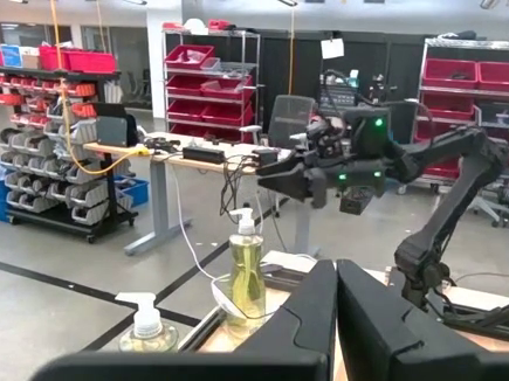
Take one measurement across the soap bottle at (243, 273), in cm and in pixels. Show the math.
Real size ~ 5.6 cm
Endpoints: (231, 273), (261, 274)
Size in the image = sqrt((261 - 231)**2 + (274 - 273)**2) = 30 px
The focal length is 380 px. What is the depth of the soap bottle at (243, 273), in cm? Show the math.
Distance from the camera = focal length * real size / size in the image = 380 * 5.6 / 30 = 70.9 cm
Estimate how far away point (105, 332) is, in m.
1.952
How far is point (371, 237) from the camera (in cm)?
331.3
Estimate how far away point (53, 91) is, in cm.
259.8
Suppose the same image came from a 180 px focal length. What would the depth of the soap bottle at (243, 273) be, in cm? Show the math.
Distance from the camera = focal length * real size / size in the image = 180 * 5.6 / 30 = 33.6 cm
